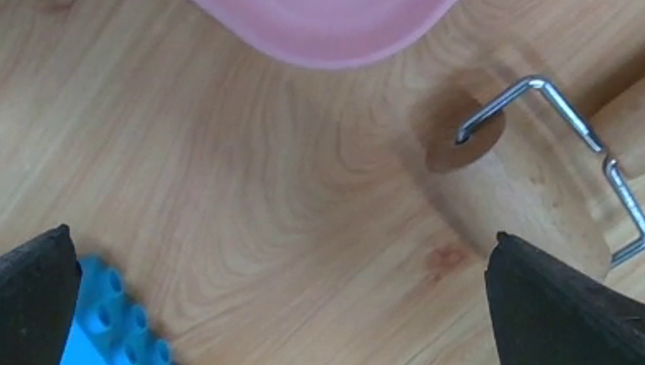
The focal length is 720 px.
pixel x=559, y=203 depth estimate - 7.9 in
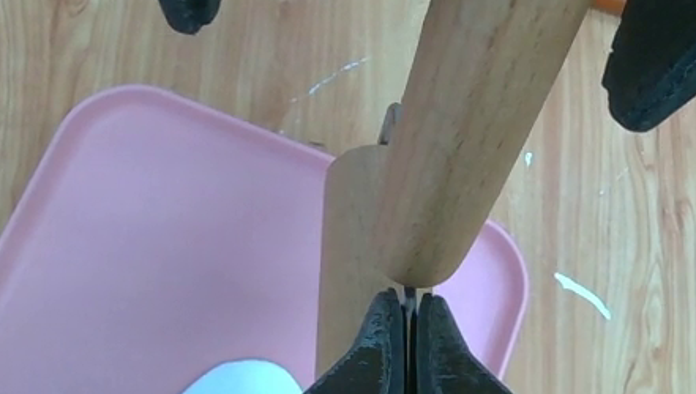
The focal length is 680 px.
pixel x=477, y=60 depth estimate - 4.1 in
